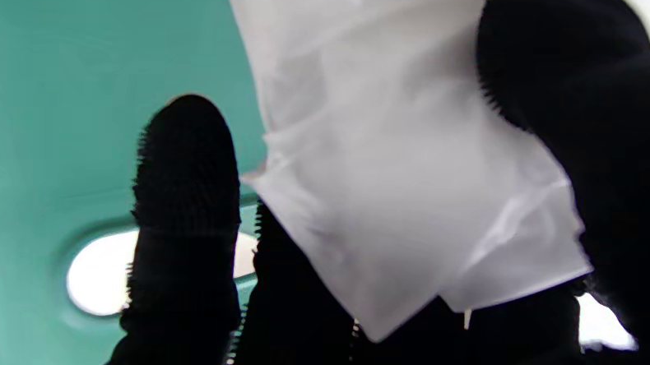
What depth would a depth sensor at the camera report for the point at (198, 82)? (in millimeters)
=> 162
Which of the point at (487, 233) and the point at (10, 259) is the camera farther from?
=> point at (10, 259)
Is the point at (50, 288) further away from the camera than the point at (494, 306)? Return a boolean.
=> true
